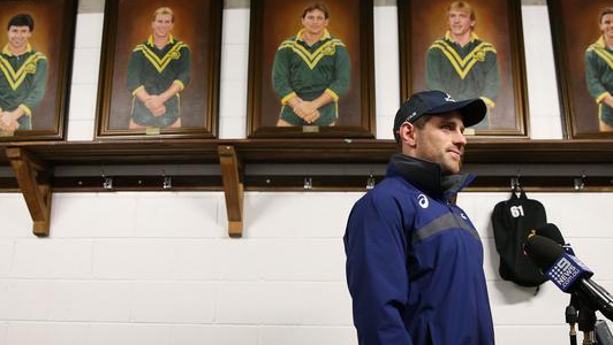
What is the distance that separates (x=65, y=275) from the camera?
2.56m

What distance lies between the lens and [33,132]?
2.69 m

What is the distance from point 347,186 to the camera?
8.32 ft

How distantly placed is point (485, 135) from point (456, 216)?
1.18 m

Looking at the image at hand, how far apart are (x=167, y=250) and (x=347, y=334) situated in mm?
968

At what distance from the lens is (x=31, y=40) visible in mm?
2854

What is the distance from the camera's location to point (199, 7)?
2.81 meters

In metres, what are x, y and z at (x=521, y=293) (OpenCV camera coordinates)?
(1.02, 0.57, 2.40)

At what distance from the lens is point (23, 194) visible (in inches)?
98.6

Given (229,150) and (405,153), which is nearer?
(405,153)

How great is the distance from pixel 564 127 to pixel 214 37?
187cm

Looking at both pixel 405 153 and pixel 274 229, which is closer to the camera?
pixel 405 153

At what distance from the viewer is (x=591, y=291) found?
119cm

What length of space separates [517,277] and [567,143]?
2.14ft

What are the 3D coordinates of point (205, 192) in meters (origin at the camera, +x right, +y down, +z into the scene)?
(-0.51, 0.10, 2.59)

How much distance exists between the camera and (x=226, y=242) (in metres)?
2.53

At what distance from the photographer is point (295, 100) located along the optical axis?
2.64 m

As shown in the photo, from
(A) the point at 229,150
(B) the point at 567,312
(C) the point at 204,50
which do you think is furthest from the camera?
(C) the point at 204,50

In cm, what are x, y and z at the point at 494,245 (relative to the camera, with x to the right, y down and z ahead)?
(91, 35, 246)

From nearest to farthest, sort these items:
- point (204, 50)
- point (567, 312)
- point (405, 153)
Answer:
1. point (567, 312)
2. point (405, 153)
3. point (204, 50)

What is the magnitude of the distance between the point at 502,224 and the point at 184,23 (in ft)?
6.41

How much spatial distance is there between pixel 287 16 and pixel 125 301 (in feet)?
5.53

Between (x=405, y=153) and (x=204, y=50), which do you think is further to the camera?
(x=204, y=50)
